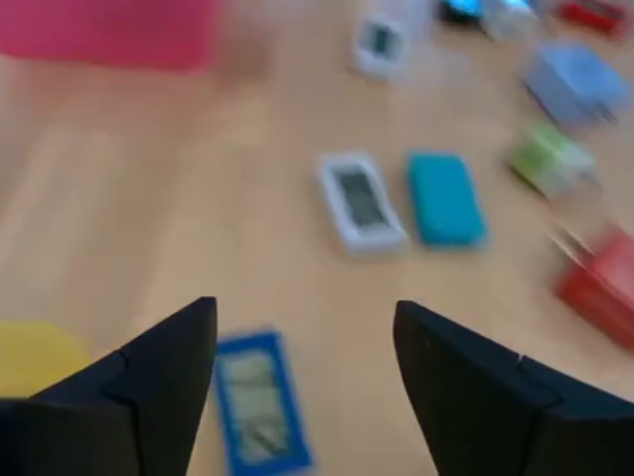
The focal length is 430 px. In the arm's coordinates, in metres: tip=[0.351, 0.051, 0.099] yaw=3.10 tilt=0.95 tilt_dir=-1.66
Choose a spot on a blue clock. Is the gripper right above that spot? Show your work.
Blue clock: at (258, 409)
Where the gripper would land: (273, 408)
Error right in the picture ≈ -0.007 m
Error up in the picture ≈ 0.000 m
Picture right, in the arm's axes = (cos(yaw), sin(yaw)) = (cos(3.10), sin(3.10)) = (-0.999, 0.042)
Picture up, in the arm's axes = (-sin(yaw), cos(yaw)) = (-0.042, -0.999)
Move = error right · picture right + error up · picture up = -0.007 · (-0.999, 0.042) + 0.000 · (-0.042, -0.999) = (0.007, 0.000) m
New position = tip + move = (0.351, 0.051) + (0.007, 0.000) = (0.358, 0.051) m
Distance to move = √(0.007² + 0.000²) = 0.007 m
Lined up (within 0.02 m)? 0.007 < 0.02, so yes
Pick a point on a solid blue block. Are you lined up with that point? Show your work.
Solid blue block: at (449, 217)
Where the gripper would land: (273, 408)
Error right in the picture ≈ 0.102 m
Error up in the picture ≈ 0.103 m
Picture right, in the arm's axes = (cos(yaw), sin(yaw)) = (cos(3.10), sin(3.10)) = (-0.999, 0.042)
Picture up, in the arm's axes = (-sin(yaw), cos(yaw)) = (-0.042, -0.999)
Move = error right · picture right + error up · picture up = 0.102 · (-0.999, 0.042) + 0.103 · (-0.042, -0.999) = (-0.106, -0.099) m
New position = tip + move = (0.351, 0.051) + (-0.106, -0.099) = (0.245, -0.048) m
Distance to move = √((-0.106)² + (-0.099)²) = 0.145 m
Lined up (within 0.02 m)? 0.145 ≥ 0.02, so no
